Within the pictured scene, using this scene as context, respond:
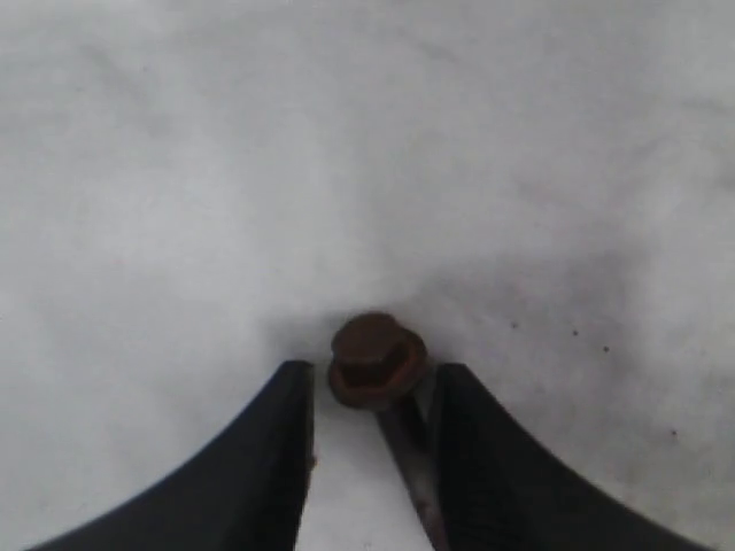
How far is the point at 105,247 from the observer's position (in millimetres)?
116

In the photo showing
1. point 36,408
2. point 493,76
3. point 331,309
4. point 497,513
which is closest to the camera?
point 497,513

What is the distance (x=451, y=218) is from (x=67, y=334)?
0.089m

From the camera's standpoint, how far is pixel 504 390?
12.7 centimetres

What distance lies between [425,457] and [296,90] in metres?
0.079

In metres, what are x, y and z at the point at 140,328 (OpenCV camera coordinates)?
(-0.050, 0.017, 0.126)

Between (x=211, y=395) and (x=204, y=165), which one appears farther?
(x=211, y=395)

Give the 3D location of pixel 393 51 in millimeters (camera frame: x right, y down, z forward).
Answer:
(4, -33, 93)

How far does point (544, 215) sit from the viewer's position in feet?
0.346

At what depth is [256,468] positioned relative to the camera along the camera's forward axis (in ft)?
0.249

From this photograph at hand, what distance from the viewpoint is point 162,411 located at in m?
0.138

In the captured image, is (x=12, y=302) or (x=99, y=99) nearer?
(x=99, y=99)

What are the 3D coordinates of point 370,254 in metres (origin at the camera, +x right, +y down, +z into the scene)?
(0.000, 0.001, 0.112)

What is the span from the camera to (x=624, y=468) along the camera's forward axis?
0.135 metres

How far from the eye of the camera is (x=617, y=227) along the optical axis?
10.6 centimetres

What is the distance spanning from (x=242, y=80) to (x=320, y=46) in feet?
0.049

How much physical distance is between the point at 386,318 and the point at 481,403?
0.094 feet

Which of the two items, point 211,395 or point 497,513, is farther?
point 211,395

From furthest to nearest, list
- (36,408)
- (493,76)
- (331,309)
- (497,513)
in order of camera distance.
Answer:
(36,408) → (331,309) → (493,76) → (497,513)

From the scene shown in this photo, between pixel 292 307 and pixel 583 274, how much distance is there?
0.194ft

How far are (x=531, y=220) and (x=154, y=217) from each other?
0.073 meters

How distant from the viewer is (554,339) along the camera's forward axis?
0.389 feet

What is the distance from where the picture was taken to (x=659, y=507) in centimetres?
14.1
